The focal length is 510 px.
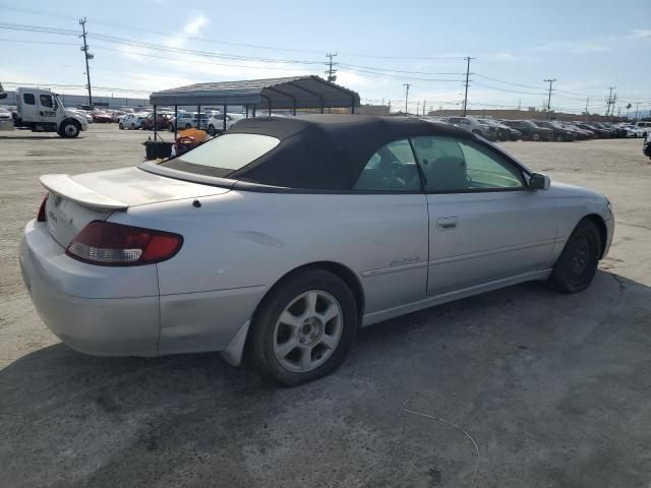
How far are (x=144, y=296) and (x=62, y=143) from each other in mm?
23702

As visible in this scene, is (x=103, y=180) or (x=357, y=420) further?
(x=103, y=180)

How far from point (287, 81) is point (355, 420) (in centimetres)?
999

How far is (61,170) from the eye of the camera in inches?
522

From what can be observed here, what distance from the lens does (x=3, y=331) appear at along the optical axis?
3.48 meters

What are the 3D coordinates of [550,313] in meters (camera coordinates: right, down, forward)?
(1.82, 0.56, 4.15)

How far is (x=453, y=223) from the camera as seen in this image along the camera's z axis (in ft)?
11.3

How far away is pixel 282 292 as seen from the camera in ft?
8.95

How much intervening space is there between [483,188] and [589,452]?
6.29 ft

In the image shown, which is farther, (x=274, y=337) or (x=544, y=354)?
(x=544, y=354)

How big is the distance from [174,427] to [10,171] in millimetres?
12057

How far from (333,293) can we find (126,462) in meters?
1.32

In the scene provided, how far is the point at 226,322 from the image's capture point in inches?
103

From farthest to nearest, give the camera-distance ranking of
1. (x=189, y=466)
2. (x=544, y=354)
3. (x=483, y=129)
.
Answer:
(x=483, y=129), (x=544, y=354), (x=189, y=466)

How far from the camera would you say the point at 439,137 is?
12.0 feet

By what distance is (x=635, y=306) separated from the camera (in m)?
4.34

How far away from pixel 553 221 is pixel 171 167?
9.88 feet

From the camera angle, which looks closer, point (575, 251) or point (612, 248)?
point (575, 251)

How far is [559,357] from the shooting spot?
340 centimetres

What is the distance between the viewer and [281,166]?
116 inches

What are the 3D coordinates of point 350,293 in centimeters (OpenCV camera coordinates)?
(15, 29, 300)

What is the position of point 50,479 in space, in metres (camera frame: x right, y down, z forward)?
(-1.16, 0.99, 2.17)

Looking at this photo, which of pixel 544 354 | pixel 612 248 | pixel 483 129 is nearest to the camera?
pixel 544 354
